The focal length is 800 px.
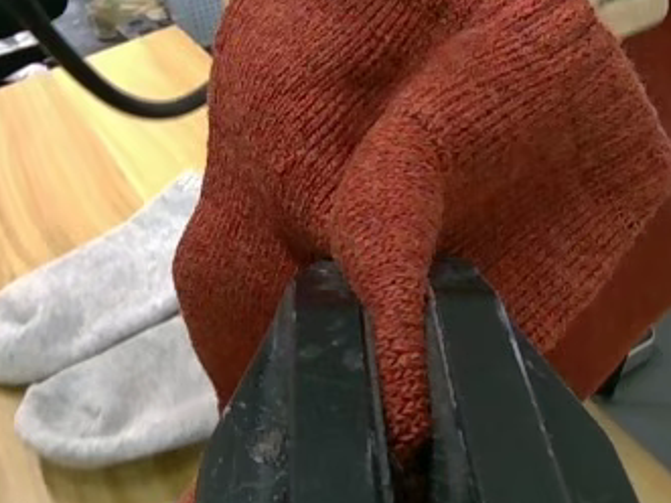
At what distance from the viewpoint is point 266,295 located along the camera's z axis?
11.4 centimetres

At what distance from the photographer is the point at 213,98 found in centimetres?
11.4

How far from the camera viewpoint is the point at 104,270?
0.409m

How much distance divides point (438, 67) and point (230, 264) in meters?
0.042

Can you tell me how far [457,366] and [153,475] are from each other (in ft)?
0.917

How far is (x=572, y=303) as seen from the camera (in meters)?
0.110

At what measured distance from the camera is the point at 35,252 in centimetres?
43.7

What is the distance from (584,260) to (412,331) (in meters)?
0.043

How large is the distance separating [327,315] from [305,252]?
27mm

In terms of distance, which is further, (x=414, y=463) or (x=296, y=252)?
(x=296, y=252)

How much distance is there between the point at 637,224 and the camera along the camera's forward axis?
0.112 metres

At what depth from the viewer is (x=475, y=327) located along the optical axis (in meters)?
0.075

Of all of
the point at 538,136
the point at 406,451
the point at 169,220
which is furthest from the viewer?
the point at 169,220

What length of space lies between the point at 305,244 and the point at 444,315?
0.030m

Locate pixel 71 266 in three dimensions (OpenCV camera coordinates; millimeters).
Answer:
(-137, 8, 413)

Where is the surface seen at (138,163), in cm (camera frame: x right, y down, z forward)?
(-12.3, -5.5, 49.1)

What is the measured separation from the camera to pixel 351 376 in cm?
6.9

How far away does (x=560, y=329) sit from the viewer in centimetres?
11.0

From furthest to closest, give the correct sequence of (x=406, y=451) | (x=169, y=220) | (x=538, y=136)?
(x=169, y=220), (x=538, y=136), (x=406, y=451)

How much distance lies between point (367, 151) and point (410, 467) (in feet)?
0.120

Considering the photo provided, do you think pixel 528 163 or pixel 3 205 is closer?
pixel 528 163

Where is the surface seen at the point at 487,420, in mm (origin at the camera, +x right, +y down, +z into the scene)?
(12, 14, 66)

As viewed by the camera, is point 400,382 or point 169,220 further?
point 169,220
